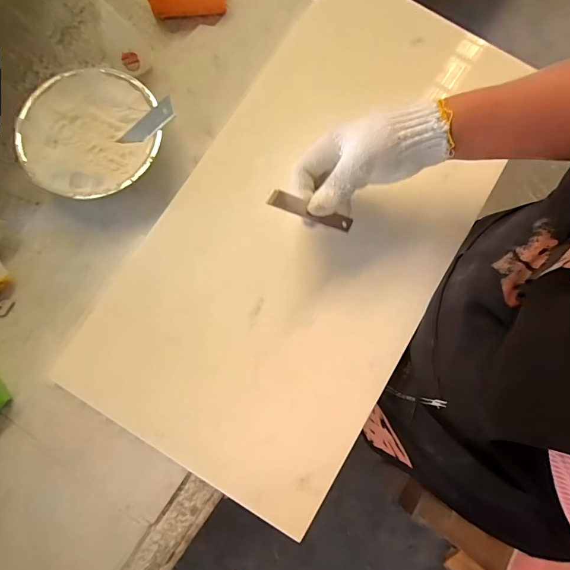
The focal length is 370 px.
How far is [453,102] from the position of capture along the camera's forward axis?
31.2cm

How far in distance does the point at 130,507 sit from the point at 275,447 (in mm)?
157

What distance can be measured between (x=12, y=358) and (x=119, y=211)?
19.1cm

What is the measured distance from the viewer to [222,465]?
0.363 meters

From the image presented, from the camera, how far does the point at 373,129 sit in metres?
0.310

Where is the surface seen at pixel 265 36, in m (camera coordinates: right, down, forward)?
(-0.024, -0.305, 0.450)

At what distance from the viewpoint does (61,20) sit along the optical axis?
460 mm

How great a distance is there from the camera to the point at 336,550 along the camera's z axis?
1.140m

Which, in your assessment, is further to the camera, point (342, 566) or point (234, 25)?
point (342, 566)

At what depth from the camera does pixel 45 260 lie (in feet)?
1.325

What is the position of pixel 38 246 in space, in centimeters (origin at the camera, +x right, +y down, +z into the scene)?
(-27.3, -4.2, 40.6)

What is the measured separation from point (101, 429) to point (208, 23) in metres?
0.497

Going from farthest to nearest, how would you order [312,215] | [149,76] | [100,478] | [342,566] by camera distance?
[342,566]
[149,76]
[100,478]
[312,215]

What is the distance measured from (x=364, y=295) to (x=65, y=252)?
334mm

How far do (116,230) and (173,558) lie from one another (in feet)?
1.156

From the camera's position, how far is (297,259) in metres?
0.397

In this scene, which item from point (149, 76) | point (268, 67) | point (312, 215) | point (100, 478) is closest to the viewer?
point (312, 215)

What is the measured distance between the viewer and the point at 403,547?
1.149 meters

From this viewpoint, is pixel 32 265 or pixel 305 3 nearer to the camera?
pixel 32 265

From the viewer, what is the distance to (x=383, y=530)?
3.851 ft

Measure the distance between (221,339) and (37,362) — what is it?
7.60 inches

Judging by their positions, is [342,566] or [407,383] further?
[342,566]

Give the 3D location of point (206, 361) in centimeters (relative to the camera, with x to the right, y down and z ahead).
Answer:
(-8.2, 8.1, 38.3)
